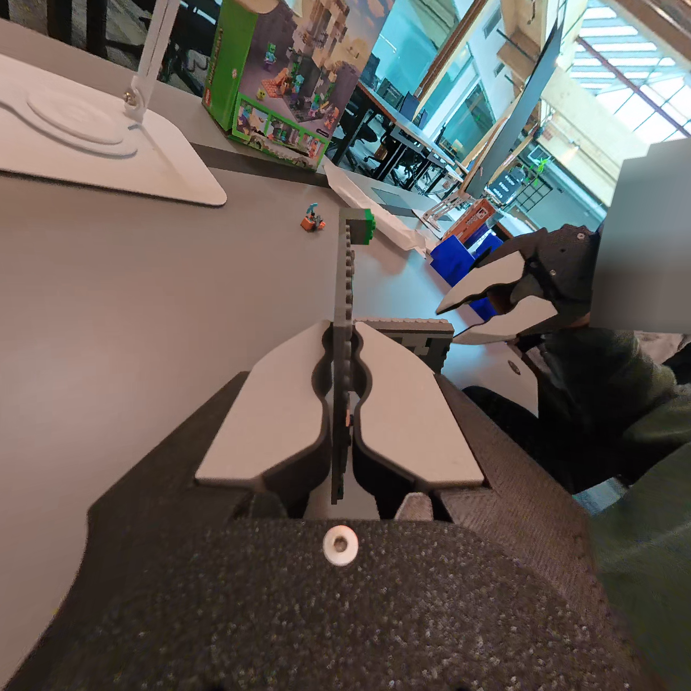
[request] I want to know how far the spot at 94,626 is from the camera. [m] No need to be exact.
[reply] 0.04 m
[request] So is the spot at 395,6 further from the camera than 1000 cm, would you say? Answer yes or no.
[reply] no
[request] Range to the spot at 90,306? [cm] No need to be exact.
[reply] 18 cm
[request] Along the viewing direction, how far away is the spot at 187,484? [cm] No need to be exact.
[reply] 6 cm
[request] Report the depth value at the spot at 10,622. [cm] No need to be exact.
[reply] 10 cm
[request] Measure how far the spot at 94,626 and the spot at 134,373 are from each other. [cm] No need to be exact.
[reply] 16 cm
